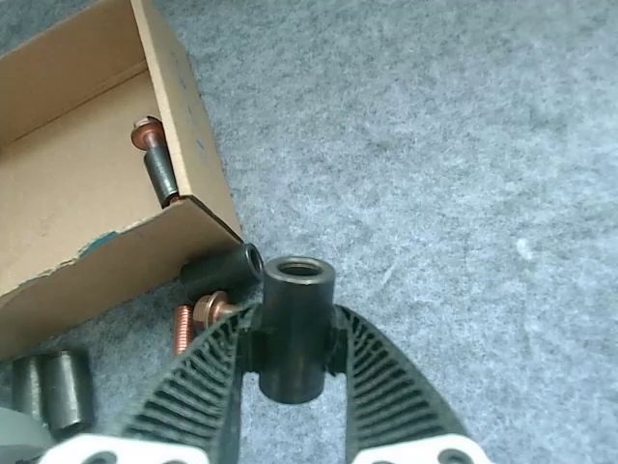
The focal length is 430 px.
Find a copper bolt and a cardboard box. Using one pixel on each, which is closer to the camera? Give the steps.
Copper bolt: at (213, 306), depth ≈ 18.7 cm
Cardboard box: at (80, 210), depth ≈ 25.0 cm
Comparison: 18.7 < 25.0
Closer: copper bolt
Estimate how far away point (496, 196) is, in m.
0.185
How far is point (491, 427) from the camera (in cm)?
15.3
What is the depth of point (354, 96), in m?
0.228
